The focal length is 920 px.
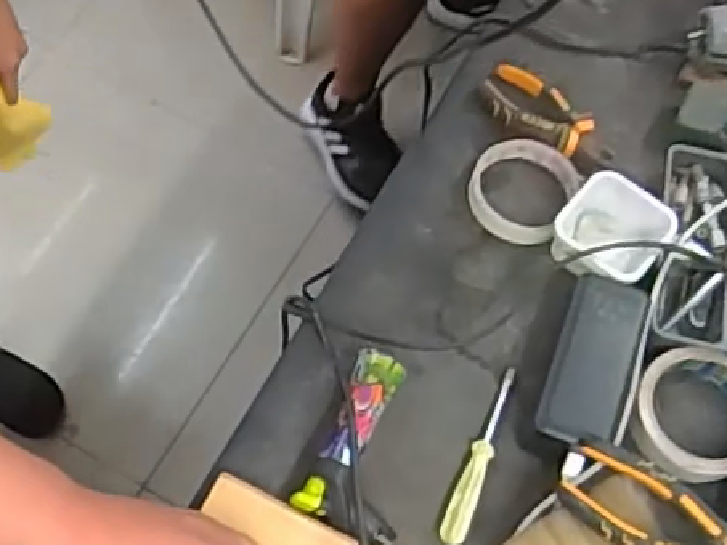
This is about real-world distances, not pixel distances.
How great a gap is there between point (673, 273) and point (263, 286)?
0.952 m

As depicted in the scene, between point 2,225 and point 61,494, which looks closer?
point 61,494

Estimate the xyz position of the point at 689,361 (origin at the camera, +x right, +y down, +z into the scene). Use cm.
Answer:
(24.0, 6.7, 70.3)

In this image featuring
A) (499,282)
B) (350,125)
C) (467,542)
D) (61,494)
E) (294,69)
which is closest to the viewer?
(61,494)

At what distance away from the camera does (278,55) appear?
1.749 meters

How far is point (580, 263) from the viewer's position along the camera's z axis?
27.02 inches

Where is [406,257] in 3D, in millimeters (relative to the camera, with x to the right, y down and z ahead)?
(33, -11, 732)

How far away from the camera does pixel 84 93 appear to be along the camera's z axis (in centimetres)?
171.0

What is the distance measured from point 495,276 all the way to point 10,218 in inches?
47.10

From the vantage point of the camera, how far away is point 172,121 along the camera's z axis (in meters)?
1.691

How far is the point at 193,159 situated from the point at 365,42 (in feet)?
1.196

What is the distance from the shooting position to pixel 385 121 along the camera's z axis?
1.535 meters

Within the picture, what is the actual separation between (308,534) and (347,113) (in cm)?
104.0

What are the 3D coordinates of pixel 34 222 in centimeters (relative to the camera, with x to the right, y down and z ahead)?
(-60.3, -9.3, 166.5)

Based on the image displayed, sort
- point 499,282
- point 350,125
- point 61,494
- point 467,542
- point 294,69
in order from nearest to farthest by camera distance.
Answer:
point 61,494
point 467,542
point 499,282
point 350,125
point 294,69

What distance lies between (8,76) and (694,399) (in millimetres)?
697

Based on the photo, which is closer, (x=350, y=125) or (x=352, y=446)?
(x=352, y=446)

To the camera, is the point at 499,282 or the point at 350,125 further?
the point at 350,125

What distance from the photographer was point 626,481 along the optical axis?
62.2 centimetres

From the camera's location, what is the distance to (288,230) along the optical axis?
161.5cm

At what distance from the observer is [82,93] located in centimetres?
170.9

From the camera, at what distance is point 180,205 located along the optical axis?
1.680m

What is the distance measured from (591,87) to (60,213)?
1140 millimetres
